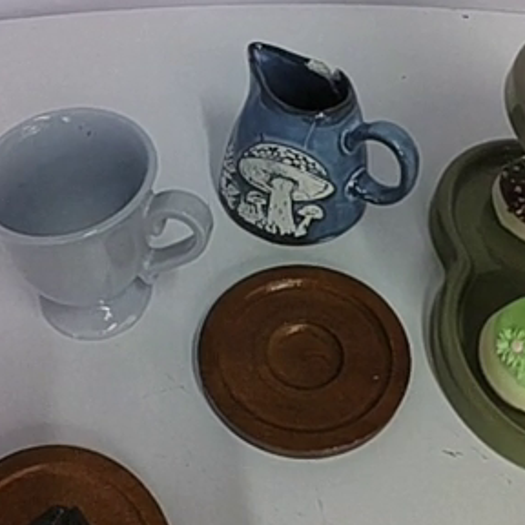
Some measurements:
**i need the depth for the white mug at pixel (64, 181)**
29.3 cm

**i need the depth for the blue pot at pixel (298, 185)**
34.3 cm

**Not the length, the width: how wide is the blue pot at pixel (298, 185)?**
10.7 cm

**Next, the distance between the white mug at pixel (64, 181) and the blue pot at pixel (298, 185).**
12.7 cm

